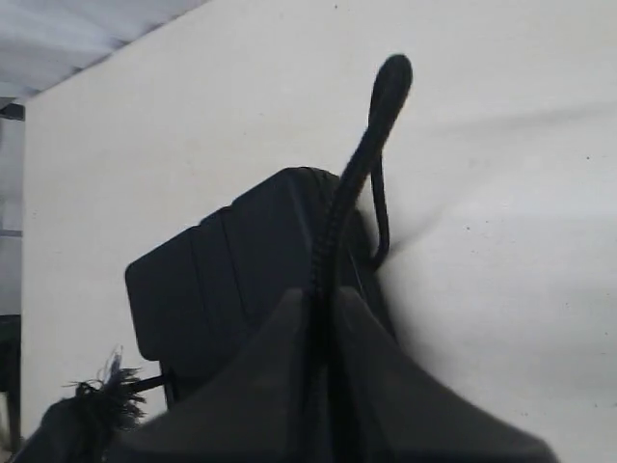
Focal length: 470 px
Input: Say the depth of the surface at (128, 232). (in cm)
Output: Approximately 51.8 centimeters
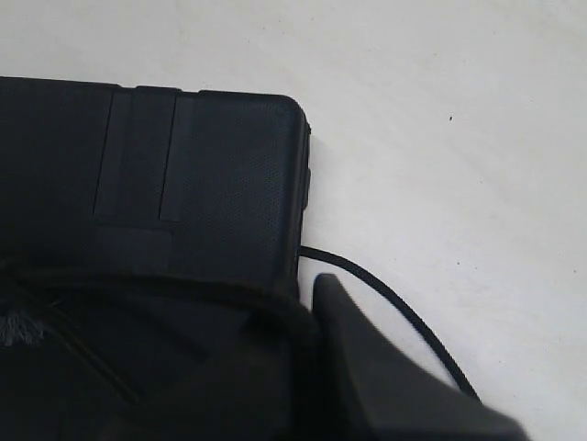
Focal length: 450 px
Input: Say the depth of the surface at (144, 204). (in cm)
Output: Approximately 23.7 centimeters
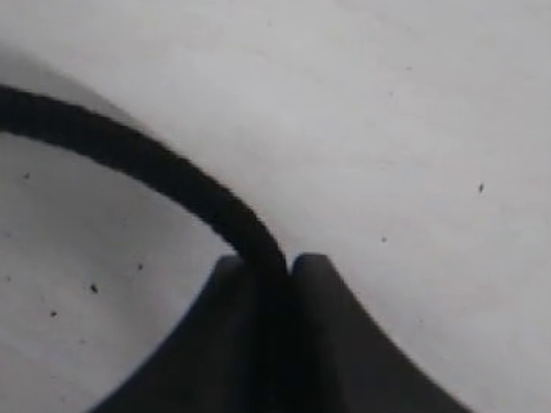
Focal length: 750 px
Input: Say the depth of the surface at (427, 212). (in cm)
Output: Approximately 19.3 centimeters
